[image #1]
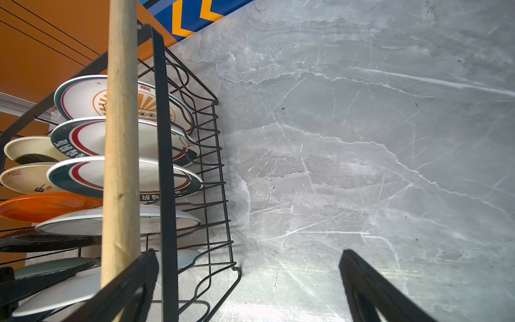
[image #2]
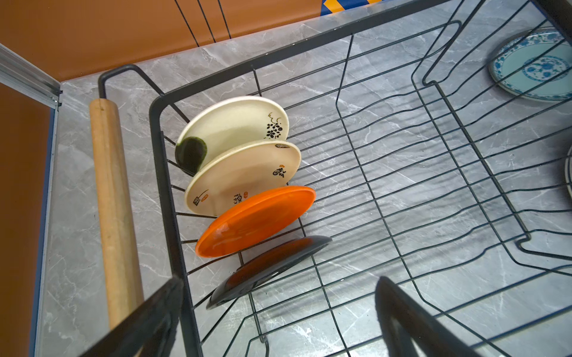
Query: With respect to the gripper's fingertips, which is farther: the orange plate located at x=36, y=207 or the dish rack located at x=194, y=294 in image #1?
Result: the orange plate
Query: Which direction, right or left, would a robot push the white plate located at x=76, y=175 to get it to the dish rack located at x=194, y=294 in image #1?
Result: right
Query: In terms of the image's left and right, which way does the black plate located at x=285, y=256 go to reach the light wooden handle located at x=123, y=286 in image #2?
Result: left
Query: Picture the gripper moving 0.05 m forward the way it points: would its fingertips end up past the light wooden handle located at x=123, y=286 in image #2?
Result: yes
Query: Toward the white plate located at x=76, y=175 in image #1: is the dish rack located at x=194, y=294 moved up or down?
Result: up
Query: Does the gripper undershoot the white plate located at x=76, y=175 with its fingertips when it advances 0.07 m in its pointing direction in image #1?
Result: yes
